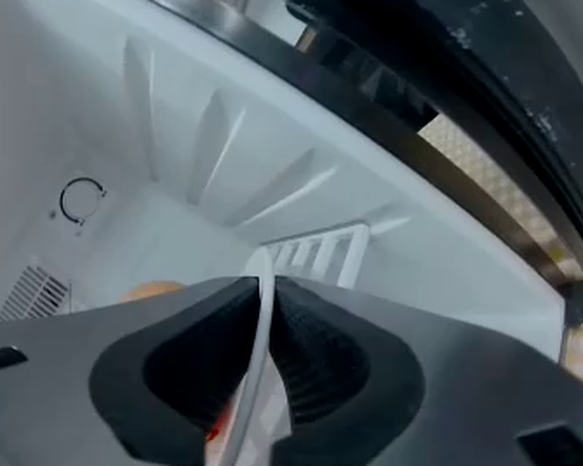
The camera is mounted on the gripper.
Q1. Of the spot at pixel <446, 110> and the spot at pixel <112, 226>, which sits deeper in the scene?
(A) the spot at pixel <446, 110>
(B) the spot at pixel <112, 226>
A1. B

Q2. What is the true 3D distance from the spot at pixel <119, 58> to the spot at pixel <446, 110>?
(A) 4.9 inches
(B) 2.8 inches
A2. A

Q3. Depth of the spot at pixel <35, 98> from the viewer?
(A) 2.8 inches
(B) 1.8 inches
(C) 4.4 inches
A3. C

Q4. How far back from the lens is the spot at pixel <30, 249>?
(A) 7.4 inches
(B) 15.1 inches
A4. A

Q5. Estimate the true distance between the spot at pixel <145, 58> and the spot at pixel <35, 98>.
(A) 18.5 inches
(B) 9.4 inches
(C) 36.4 inches
(D) 4.8 inches
A5. D

Q6. dist the spot at pixel <30, 249> to the spot at pixel <47, 289>?
(A) 5.4 inches
(B) 2.5 inches
(C) 1.7 inches
(D) 3.7 inches
A6. C

Q7. Between the spot at pixel <145, 58> and the spot at pixel <47, 289>, how much farther out is the latter?
(A) 4.7 inches
(B) 9.5 inches
(C) 19.3 inches
A7. A

